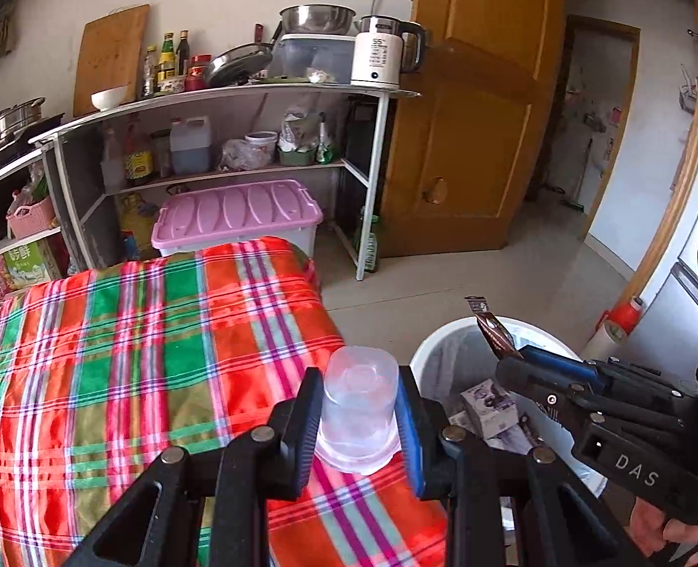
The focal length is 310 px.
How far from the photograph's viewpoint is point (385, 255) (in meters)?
1.324

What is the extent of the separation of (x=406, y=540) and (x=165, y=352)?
26.4 centimetres

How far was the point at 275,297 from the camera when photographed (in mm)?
329

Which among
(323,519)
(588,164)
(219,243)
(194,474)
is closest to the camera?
(194,474)

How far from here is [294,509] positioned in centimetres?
16.2

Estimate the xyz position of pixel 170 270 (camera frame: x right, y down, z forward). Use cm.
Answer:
(-22.1, -1.8, 33.3)

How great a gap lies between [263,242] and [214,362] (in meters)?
0.205

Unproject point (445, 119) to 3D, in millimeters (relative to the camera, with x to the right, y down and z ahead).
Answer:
(365, -632, 1004)

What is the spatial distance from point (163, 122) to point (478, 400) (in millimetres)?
1265

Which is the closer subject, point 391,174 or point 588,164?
point 391,174

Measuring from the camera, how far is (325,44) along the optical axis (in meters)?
0.788

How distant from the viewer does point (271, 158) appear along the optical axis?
1056 millimetres

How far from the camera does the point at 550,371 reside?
12.2 centimetres

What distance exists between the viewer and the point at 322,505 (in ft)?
0.550

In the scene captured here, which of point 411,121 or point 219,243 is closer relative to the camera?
point 219,243

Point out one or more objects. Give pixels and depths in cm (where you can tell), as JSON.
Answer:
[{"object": "wooden door", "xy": [464, 155], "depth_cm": 112.7}, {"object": "coffee sachet", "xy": [491, 330], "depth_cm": 16.6}, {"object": "plaid tablecloth", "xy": [114, 352], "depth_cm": 23.9}, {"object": "trash bin", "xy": [439, 352], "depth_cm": 31.1}, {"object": "pink-lidded storage box", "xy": [237, 212], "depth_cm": 89.6}, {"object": "clear plastic cup", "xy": [358, 413]}]

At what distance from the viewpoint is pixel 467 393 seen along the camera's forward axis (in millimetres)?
366

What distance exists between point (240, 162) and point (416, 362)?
1003 millimetres
